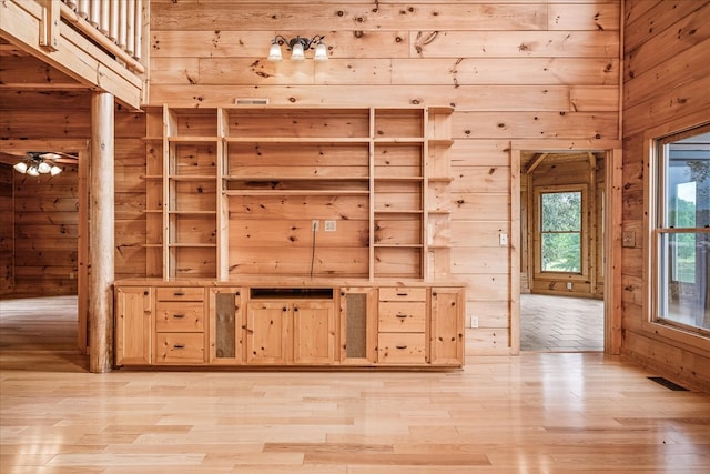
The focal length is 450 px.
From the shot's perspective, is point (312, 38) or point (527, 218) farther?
point (527, 218)

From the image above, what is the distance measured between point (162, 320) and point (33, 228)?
23.8 ft

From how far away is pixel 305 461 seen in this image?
2379 mm

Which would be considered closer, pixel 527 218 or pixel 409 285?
pixel 409 285

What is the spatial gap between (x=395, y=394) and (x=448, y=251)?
161 cm

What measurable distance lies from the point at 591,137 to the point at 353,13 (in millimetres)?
2693

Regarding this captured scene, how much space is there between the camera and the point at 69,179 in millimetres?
9250

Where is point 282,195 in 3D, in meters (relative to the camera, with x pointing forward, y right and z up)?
(4.41, -0.71, 0.40)

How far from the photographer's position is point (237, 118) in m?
4.45

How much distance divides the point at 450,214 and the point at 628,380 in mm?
2056

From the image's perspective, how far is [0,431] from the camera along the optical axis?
8.93ft

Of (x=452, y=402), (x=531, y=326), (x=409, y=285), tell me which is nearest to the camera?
(x=452, y=402)

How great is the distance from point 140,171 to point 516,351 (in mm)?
4156

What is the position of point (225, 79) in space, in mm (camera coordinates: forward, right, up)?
(4500, -1296, 1580)

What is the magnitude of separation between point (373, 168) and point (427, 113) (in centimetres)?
72

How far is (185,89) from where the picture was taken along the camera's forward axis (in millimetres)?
4508

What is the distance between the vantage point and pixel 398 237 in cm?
443

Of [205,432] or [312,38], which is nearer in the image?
[205,432]

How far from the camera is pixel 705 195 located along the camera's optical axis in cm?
356

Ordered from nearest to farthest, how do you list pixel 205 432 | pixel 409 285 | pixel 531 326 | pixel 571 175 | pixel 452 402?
pixel 205 432
pixel 452 402
pixel 409 285
pixel 531 326
pixel 571 175

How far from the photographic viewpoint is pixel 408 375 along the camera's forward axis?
3.85 metres

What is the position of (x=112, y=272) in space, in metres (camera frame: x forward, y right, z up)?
(4.03, -2.18, -0.32)

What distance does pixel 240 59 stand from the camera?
450 cm
